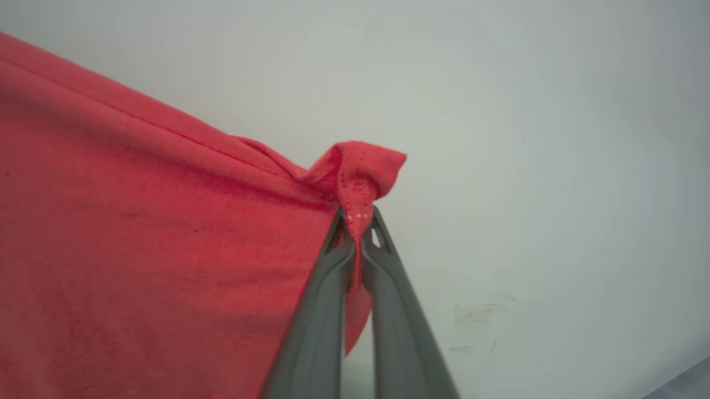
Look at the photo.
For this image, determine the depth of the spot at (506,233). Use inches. 15.8 inches
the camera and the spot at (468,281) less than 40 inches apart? yep
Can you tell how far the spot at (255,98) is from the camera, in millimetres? 315 millimetres
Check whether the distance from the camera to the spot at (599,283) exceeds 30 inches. nope
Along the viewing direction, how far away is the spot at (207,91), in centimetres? 30.9 centimetres
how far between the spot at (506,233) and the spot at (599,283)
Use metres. 0.197 metres
